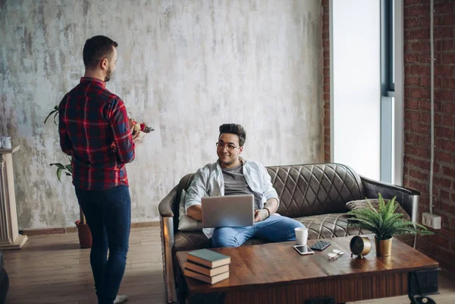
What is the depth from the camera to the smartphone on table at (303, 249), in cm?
311.9
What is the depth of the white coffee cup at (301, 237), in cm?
320.8
